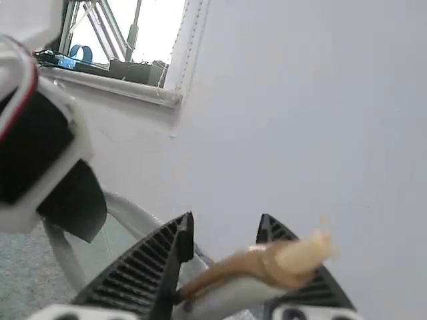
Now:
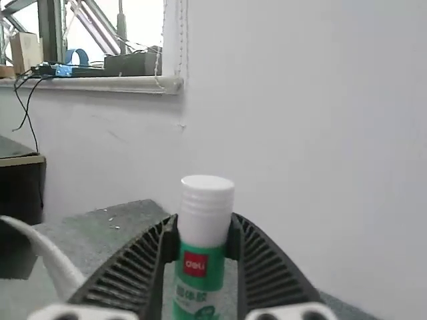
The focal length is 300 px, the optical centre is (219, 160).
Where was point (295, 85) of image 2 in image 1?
[279, 121]
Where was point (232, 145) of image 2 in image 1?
[215, 163]
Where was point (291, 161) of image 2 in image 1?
[264, 185]
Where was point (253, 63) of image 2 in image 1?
[247, 95]
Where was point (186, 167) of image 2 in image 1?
[169, 175]
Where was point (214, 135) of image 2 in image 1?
[201, 151]
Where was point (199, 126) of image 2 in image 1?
[188, 140]
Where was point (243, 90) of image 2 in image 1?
[234, 116]
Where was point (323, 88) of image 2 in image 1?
[301, 129]
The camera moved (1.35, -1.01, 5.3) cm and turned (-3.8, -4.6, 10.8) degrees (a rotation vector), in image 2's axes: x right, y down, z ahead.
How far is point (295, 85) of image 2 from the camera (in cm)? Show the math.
Same point in image 1: (279, 121)
Lens distortion: small
Corrected for the turn = (279, 121) rotated by (3.8, 4.6, -10.8) degrees = (295, 86)
Parallax in y = 86 − 85 = 1 px, too small to triangulate
Depth ≈ 41.8 cm
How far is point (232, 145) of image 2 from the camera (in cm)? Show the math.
Same point in image 1: (215, 163)
Lens distortion: small
Corrected for the turn = (215, 163) rotated by (3.8, 4.6, -10.8) degrees = (238, 142)
Parallax in x = 238 − 232 = 6 px, too small to triangulate
Depth ≈ 51.1 cm
